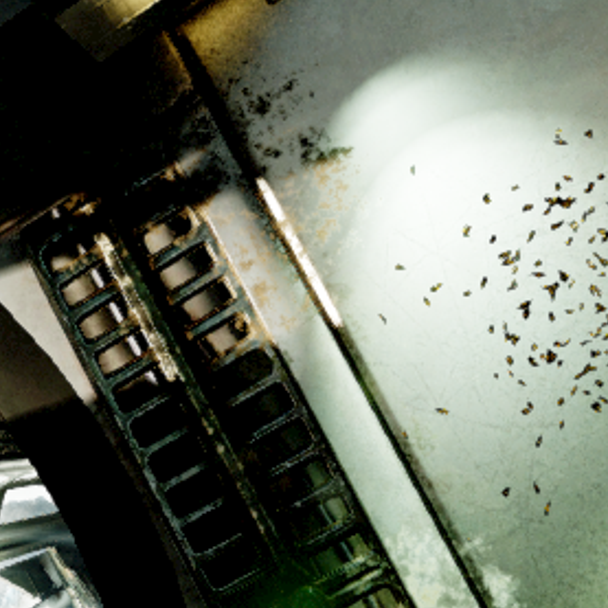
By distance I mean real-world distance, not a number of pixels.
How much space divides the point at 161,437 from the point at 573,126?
152 cm

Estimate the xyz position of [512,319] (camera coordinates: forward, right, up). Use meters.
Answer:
(2.00, 0.60, -0.05)

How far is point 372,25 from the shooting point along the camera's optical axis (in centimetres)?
224

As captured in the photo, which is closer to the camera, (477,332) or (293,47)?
(477,332)

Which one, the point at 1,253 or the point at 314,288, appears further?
the point at 1,253

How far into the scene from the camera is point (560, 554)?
186cm

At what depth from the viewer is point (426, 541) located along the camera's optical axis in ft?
6.31

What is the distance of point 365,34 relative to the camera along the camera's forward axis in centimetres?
224

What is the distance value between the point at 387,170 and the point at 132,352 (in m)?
0.96

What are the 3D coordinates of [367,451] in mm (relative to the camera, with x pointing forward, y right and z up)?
(2008, 187, -435)

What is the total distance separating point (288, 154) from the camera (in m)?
2.24

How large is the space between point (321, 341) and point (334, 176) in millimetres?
492

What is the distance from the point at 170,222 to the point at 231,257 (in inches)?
9.7

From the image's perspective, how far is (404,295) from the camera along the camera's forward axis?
2084mm

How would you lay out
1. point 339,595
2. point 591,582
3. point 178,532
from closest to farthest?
point 591,582 < point 339,595 < point 178,532

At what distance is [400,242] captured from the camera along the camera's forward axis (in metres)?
2.11

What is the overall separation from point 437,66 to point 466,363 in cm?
86

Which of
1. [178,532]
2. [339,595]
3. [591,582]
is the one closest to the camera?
[591,582]

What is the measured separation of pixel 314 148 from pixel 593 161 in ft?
2.64

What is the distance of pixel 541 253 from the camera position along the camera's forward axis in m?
2.01

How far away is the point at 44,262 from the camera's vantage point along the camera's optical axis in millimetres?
2385

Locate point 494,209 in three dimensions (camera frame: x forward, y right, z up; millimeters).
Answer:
(2062, 550, 257)

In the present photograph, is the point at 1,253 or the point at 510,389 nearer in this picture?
the point at 510,389
